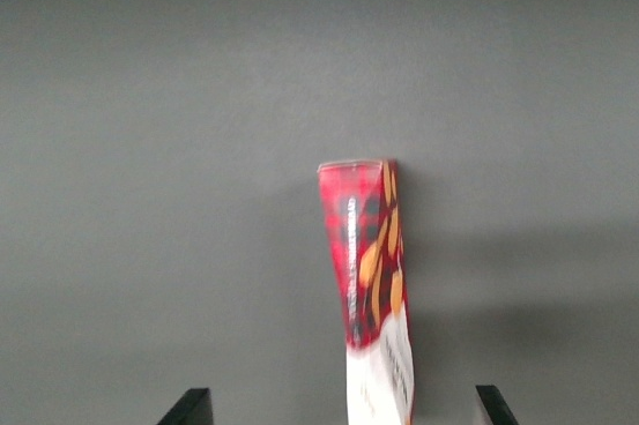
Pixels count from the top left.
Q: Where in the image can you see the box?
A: (374, 310)
